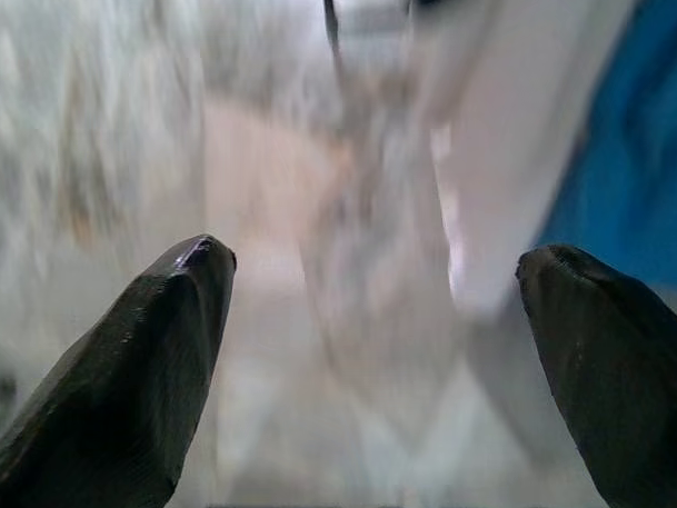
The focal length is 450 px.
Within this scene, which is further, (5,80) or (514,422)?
(5,80)

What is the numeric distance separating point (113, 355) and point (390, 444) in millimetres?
651

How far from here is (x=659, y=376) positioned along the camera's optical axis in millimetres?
60

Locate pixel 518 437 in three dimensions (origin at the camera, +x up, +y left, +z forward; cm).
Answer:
(-25.4, -24.9, 62.3)

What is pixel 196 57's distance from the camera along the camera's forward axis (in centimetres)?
94.5

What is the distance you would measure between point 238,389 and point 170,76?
2.150 ft

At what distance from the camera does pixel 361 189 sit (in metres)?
0.78

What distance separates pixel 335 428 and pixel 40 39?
3.539ft

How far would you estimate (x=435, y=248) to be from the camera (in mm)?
724

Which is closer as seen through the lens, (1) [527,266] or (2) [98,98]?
(1) [527,266]

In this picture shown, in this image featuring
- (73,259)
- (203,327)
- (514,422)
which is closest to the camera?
(203,327)

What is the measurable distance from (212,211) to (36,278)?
35.0cm

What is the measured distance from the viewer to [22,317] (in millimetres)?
815

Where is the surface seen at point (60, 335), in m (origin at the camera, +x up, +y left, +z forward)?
(-0.142, 0.487, 0.795)

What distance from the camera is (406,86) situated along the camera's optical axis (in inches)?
32.92

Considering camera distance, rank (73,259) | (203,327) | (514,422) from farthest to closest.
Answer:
1. (73,259)
2. (514,422)
3. (203,327)

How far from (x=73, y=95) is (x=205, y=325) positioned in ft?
3.57

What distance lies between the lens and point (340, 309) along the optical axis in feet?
2.35

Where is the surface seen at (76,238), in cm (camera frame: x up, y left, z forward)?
(2.9, 48.7, 84.1)

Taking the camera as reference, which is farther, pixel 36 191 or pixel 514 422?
pixel 36 191

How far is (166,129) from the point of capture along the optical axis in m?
0.89

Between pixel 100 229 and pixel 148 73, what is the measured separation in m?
0.35

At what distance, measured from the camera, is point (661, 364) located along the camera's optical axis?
0.199 feet
